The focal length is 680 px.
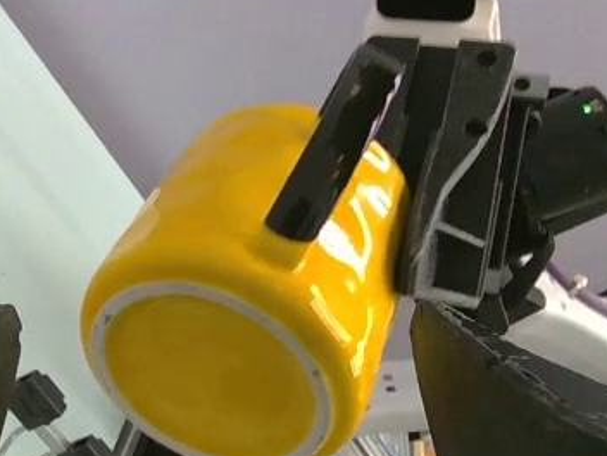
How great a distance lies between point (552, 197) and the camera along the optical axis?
341 mm

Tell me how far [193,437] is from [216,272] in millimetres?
60

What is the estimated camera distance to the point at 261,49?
73.8 cm

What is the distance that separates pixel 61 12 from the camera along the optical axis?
724 mm

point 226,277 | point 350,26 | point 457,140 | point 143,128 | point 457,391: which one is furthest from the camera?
point 143,128

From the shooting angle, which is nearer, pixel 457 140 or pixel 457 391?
pixel 457 391

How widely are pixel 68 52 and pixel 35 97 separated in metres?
0.106

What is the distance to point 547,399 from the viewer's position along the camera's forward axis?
9.3 cm

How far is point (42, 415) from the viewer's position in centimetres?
37.7

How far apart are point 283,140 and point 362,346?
6.5 centimetres

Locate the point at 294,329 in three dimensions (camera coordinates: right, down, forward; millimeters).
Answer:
(-3, 24, 161)

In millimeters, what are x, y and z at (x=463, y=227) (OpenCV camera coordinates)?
(58, 0, 258)

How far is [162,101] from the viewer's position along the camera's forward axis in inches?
30.15

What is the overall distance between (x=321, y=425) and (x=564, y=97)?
23.3 centimetres

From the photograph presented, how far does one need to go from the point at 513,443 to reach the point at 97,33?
728mm

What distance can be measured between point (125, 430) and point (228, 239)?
17.46 inches

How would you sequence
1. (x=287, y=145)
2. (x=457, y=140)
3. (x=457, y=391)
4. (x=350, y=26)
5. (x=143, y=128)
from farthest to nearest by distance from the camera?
(x=143, y=128), (x=350, y=26), (x=457, y=140), (x=287, y=145), (x=457, y=391)

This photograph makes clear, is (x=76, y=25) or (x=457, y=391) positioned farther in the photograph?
(x=76, y=25)

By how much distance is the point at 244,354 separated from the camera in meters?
0.170

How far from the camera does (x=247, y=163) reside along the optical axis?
0.618ft

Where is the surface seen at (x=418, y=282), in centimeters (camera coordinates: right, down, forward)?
(3.4, 1.6, 21.0)

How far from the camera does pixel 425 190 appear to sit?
22.5 centimetres
